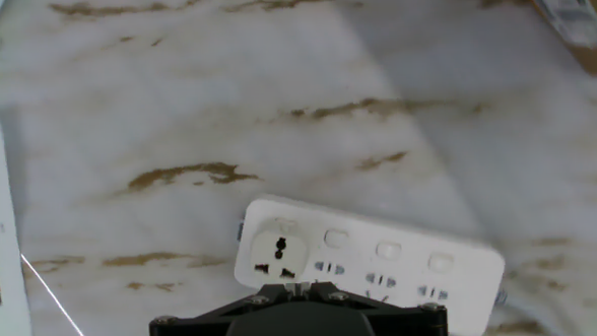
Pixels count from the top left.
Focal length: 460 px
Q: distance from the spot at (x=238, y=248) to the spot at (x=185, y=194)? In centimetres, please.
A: I get 6.5 centimetres.
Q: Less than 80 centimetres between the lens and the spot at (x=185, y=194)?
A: yes
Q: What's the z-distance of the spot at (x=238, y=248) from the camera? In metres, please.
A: Roughly 0.401 metres from the viewpoint.
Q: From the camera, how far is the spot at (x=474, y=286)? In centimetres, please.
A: Around 36.5 centimetres.
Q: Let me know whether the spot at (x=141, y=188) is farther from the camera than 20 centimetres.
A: yes
